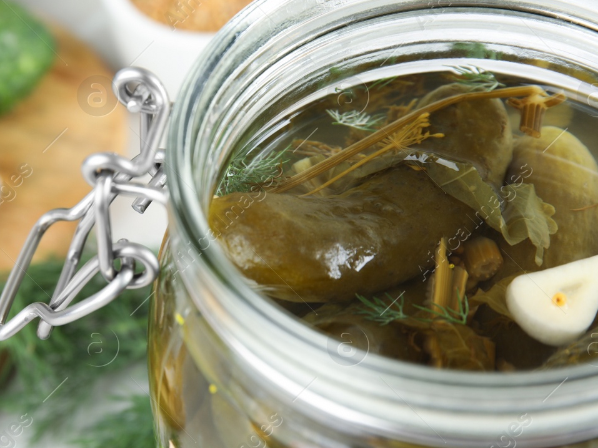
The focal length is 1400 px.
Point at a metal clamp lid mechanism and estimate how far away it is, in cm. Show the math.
Pixel: (98, 219)
Opposite edges: (40, 337), (166, 91)
Size in the image = sqrt((166 - 40)^2 + (337 - 91)^2) = 276 px
Physical size: about 5.0 cm
Distance = focal length * physical size / size in the image = 1400 * 5.0 / 276 = 25.4 cm
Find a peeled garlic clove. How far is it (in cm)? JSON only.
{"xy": [561, 297], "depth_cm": 24.0}
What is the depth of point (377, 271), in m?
0.24
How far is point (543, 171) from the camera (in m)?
0.26
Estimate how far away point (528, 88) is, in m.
0.27
